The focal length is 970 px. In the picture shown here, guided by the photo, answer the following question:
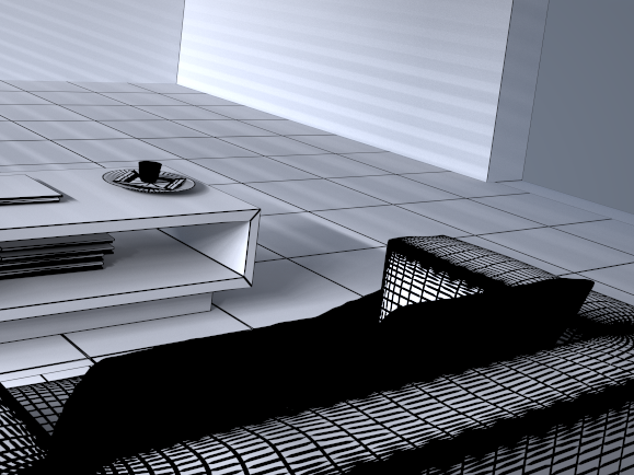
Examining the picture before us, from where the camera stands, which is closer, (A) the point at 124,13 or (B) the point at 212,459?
(B) the point at 212,459

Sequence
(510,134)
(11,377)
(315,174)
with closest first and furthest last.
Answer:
(11,377)
(315,174)
(510,134)

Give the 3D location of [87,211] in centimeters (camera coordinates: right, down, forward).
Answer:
(-72, -8, 304)

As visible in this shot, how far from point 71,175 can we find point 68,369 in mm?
869

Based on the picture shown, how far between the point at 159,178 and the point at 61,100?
167 inches

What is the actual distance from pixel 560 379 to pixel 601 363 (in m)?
0.14

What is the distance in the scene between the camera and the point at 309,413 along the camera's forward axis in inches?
60.3

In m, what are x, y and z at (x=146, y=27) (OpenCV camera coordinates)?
(-1.58, -1.93, 8.74)

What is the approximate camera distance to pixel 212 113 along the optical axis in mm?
7676

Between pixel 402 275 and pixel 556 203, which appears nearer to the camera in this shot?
pixel 402 275

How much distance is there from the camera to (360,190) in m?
5.59

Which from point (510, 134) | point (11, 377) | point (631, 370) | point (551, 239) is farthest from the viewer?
point (510, 134)

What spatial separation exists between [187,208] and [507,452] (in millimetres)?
1857

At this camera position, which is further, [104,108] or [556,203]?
[104,108]

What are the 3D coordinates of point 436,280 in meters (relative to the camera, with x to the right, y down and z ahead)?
(0.29, 0.10, 2.43)

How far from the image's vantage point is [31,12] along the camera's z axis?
801cm

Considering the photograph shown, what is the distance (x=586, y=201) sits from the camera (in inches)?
240

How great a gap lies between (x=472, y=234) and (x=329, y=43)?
9.64 feet

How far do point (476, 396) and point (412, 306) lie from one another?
18 centimetres

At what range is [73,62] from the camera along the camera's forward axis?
8.40 m

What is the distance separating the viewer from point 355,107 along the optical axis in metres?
7.20

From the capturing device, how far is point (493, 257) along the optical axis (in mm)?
2480

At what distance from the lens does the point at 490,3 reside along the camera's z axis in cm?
612
